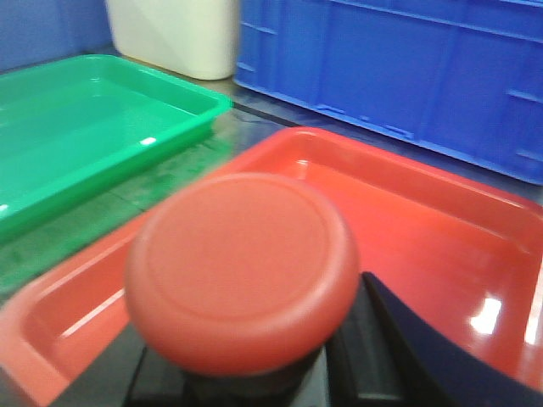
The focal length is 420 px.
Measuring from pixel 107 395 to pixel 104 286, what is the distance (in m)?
0.22

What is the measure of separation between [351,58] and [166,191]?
256 millimetres

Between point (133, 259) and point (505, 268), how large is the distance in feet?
1.07

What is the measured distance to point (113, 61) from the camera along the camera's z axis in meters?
0.57

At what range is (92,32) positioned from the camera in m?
0.68

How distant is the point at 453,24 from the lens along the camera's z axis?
15.69 inches

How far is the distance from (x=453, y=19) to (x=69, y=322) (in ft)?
1.33

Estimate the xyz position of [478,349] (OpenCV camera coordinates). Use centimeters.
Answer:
(12.9, 10.0, 26.5)

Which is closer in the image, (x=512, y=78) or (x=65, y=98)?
(x=512, y=78)

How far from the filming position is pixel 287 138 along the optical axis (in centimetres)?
41.9

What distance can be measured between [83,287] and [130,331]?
20.0cm

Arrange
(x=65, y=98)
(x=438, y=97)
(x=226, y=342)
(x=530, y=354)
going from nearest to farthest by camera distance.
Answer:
(x=226, y=342) → (x=530, y=354) → (x=438, y=97) → (x=65, y=98)

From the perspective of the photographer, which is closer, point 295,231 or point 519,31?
point 295,231

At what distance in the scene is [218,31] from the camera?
1.855 feet

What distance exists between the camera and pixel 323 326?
6.7cm

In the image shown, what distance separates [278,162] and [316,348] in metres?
0.35

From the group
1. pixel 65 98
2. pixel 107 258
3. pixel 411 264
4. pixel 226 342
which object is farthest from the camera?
pixel 65 98

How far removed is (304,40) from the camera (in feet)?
1.64

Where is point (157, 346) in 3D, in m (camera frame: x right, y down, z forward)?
(-0.018, 0.024, 0.066)

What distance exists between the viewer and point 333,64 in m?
0.49

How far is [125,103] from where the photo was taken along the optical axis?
1.735 ft

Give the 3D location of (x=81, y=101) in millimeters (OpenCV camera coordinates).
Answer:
(-238, -111, 526)
